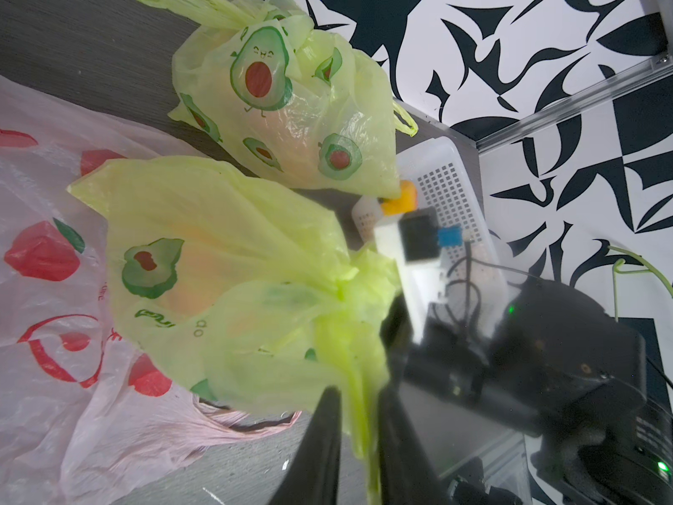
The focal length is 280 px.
### Camera-to-surface at <54, 271> range (cm)? Format: JSON
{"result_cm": 25.6}

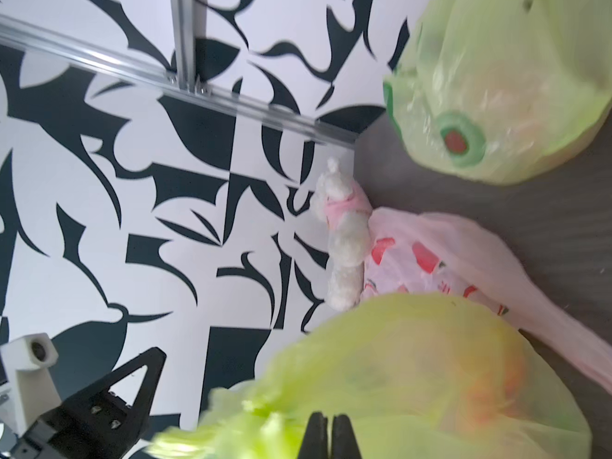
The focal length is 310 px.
### Camera-to-surface at <185, 262> range (cm)? Format: JSON
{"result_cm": 69.0}

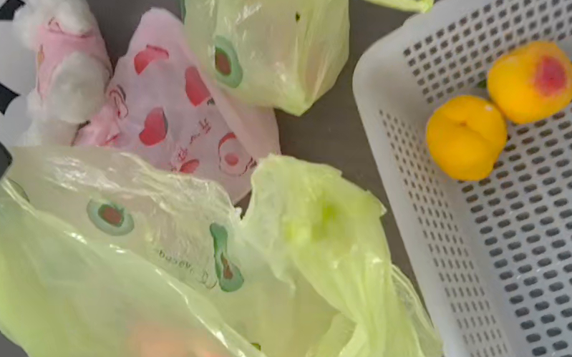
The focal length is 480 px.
### Camera-to-surface at <167, 199> range (cm)? Format: JSON
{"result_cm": 28.2}

